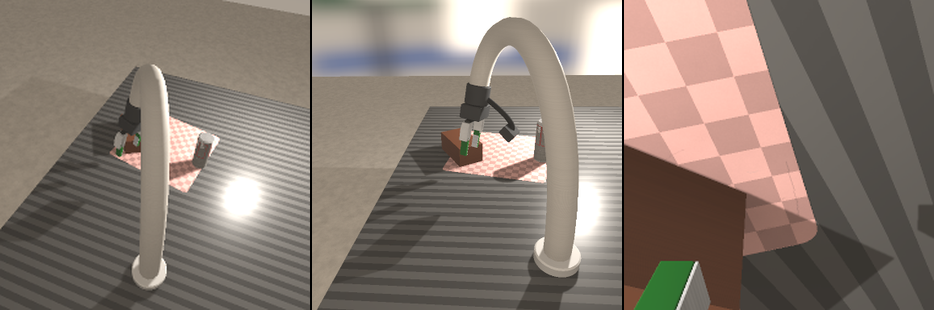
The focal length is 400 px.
* **real distance the spot at (908, 72) to the spot at (661, 102) (millimetres):** 105
* **distance from camera to the spot at (666, 221) (millimetres):** 176
* **the spot at (661, 102) depth (millimetres):** 177
